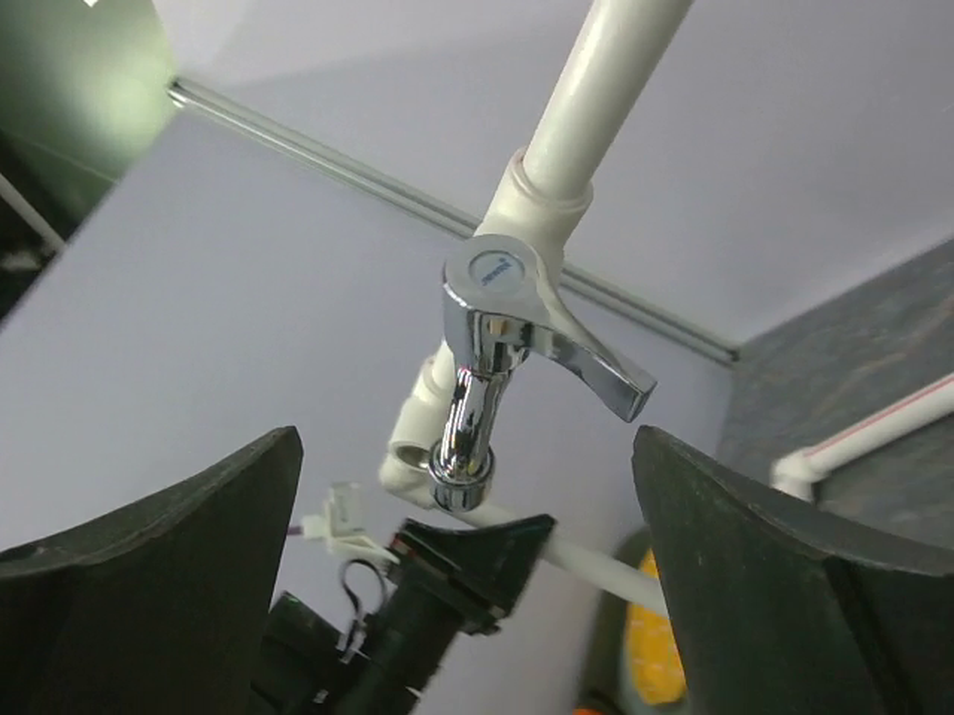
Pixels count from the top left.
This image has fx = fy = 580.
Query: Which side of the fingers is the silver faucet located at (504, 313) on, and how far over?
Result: Right 0.010 m.
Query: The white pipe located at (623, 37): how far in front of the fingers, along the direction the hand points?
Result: 0.086 m.
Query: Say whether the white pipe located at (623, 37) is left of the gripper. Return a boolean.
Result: False
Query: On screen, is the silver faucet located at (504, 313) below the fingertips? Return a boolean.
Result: False.
